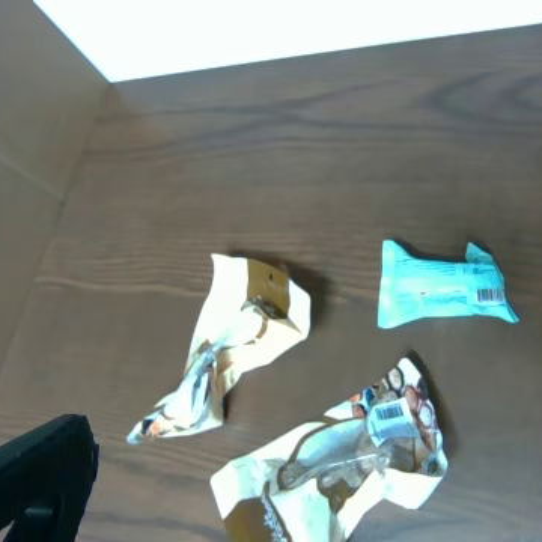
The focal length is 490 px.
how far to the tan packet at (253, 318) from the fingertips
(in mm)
It's 387 mm.

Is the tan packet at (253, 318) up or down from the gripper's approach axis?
In gripper coordinates, pointing straight at the tan packet at (253, 318) requires the gripper to move down.

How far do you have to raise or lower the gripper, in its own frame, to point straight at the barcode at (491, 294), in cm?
The TCP, moving up or down in gripper coordinates to center on the barcode at (491, 294), needs to go 13.4 cm down.

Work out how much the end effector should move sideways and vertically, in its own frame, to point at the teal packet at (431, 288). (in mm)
It's 95 mm right and 136 mm down in the gripper's frame.

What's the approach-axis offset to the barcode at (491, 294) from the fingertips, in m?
The barcode at (491, 294) is 0.305 m ahead.

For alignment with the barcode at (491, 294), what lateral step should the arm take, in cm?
Estimate: 14.5 cm right.

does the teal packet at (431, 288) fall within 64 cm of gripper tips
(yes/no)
Yes

